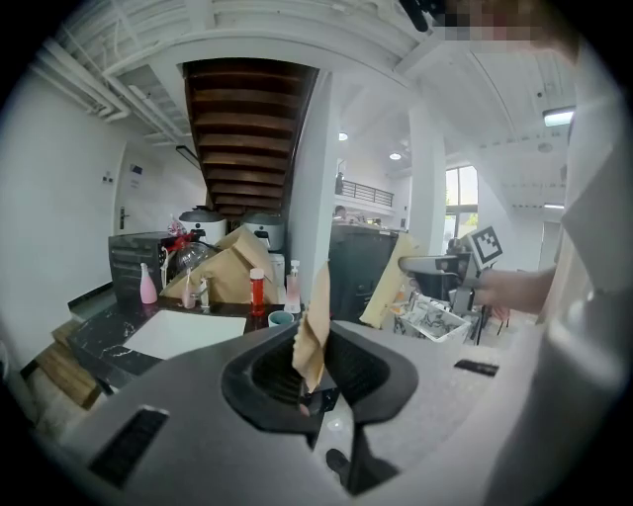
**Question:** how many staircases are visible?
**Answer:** Just one

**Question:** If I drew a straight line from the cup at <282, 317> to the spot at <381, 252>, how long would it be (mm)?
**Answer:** 1043

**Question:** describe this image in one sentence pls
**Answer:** A fisheye wrist view of a gripper holding a thin tan piece over a counter, with bottles, cookers and a wooden staircase behind and someone's hand with another gripper on the right.

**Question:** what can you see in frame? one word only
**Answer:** Kitchenware

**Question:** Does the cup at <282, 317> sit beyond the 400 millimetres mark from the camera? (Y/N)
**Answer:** Y

